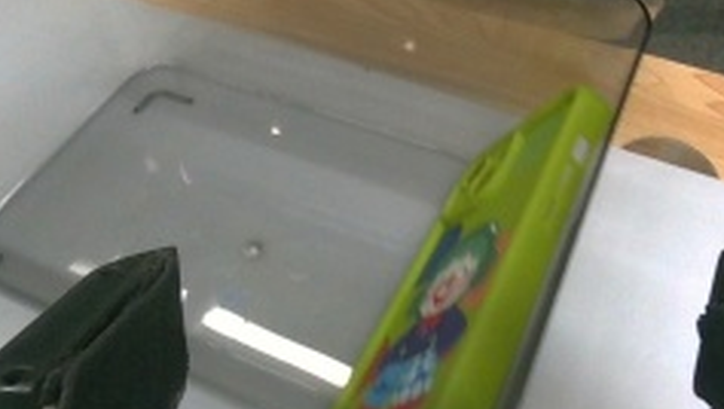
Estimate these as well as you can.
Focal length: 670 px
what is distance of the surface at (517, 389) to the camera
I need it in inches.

about 5.2 in

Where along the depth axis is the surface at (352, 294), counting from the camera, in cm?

about 25.5 cm

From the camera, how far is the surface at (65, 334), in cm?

about 7.0 cm

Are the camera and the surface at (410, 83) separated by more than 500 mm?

no

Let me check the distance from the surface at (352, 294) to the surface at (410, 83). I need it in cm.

about 9.8 cm

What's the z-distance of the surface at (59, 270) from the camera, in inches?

about 10.5 in

